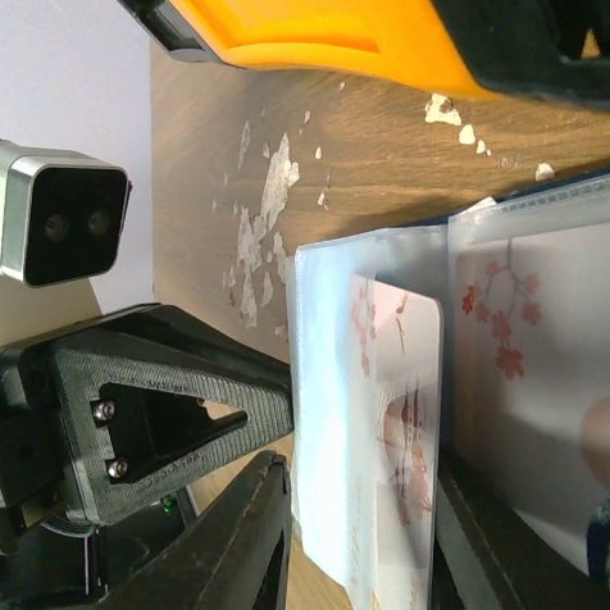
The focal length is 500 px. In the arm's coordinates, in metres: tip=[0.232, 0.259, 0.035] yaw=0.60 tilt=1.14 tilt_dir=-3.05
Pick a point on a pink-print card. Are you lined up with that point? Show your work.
Pink-print card: at (395, 324)
Going straight down, the gripper lands at: (399, 468)
Offset right in the image ≈ -0.002 m
Offset up in the image ≈ 0.029 m
Image right, in the arm's axes = (cos(yaw), sin(yaw)) = (cos(0.60), sin(0.60)) = (0.825, 0.565)
Image up, in the arm's axes = (-sin(yaw), cos(yaw)) = (-0.565, 0.825)
Move = offset right · image right + offset up · image up = -0.002 · (0.825, 0.565) + 0.029 · (-0.565, 0.825) = (-0.018, 0.023) m
New position = tip + move = (0.232, 0.259) + (-0.018, 0.023) = (0.214, 0.282) m
Distance to move = √((-0.018)² + 0.023²) = 0.029 m
Lined up (within 0.02 m)? 0.029 ≥ 0.02, so no
